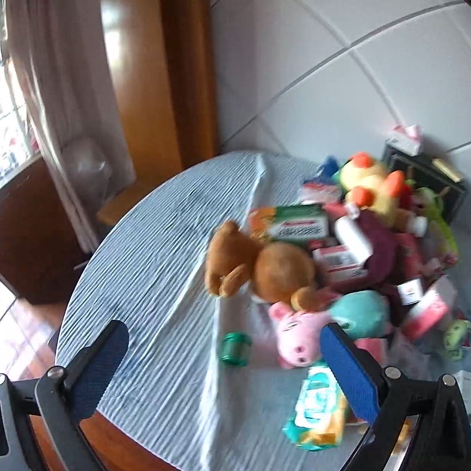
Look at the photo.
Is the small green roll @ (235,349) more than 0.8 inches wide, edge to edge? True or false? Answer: true
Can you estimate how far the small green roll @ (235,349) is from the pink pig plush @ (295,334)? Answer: 3.7 inches
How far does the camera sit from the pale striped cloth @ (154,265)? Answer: 18.8 inches
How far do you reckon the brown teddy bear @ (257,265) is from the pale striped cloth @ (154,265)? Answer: 9.1 inches
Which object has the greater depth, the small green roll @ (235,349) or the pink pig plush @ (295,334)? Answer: the small green roll
